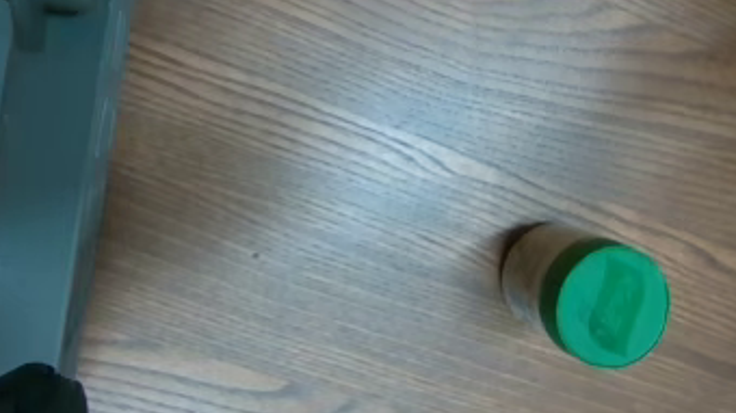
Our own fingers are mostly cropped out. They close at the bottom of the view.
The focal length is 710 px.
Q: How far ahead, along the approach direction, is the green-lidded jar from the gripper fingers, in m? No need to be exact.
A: 0.22 m
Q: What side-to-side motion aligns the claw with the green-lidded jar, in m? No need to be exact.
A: right: 0.09 m
